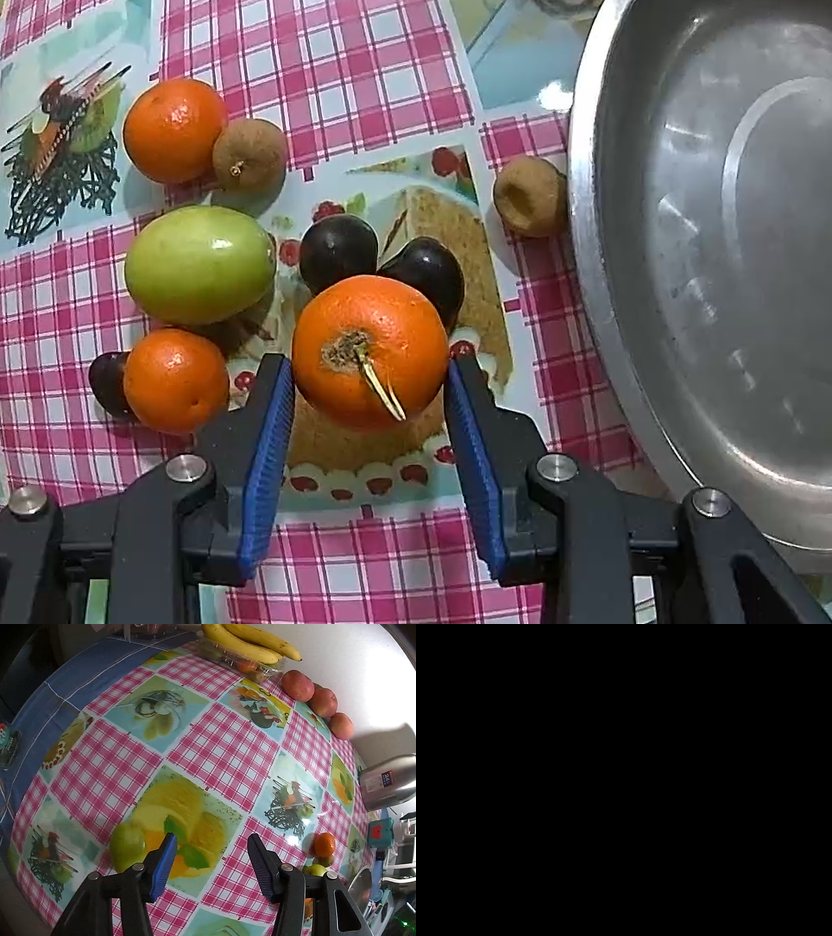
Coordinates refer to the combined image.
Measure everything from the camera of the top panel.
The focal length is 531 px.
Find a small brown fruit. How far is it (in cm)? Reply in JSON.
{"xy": [531, 198], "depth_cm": 14.6}
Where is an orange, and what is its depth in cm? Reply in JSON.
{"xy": [371, 363], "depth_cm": 10.4}
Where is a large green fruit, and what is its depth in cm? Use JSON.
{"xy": [199, 264], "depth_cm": 15.5}
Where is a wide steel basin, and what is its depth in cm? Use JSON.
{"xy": [807, 246], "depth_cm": 13.9}
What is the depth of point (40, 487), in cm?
19.3
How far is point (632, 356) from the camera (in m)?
0.124
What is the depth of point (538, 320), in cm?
16.0
